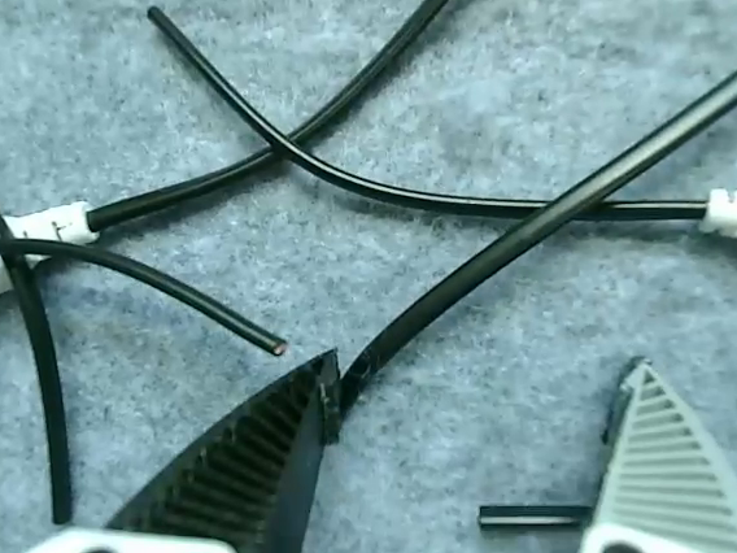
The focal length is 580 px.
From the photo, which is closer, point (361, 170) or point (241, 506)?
point (241, 506)

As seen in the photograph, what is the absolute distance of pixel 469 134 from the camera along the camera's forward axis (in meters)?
0.12

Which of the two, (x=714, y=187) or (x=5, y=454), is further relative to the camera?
(x=5, y=454)

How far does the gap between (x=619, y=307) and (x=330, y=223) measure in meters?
0.06

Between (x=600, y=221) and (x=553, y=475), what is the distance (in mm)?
53

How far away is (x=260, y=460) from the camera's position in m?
0.10

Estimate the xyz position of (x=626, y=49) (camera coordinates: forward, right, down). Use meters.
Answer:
(0.119, 0.052, -0.046)

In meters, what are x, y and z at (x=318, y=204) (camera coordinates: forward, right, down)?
(0.130, -0.011, -0.016)

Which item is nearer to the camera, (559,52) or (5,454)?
(559,52)

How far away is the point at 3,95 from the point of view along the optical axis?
14.4 centimetres

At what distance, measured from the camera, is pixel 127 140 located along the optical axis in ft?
0.45

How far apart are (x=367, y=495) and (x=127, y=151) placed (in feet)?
0.31

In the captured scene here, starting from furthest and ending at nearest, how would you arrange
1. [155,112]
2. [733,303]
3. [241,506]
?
[155,112] → [733,303] → [241,506]

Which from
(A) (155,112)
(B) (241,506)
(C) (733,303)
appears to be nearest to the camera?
(B) (241,506)

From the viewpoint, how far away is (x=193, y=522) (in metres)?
0.08

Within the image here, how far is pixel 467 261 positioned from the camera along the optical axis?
11.6cm

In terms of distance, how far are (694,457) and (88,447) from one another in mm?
127

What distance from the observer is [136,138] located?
0.14m

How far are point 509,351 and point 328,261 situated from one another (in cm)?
4.3

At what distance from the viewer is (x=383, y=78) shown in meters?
0.13

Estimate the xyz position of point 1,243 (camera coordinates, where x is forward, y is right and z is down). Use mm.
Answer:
(121, -75, -7)

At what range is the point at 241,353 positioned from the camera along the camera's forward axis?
0.13m
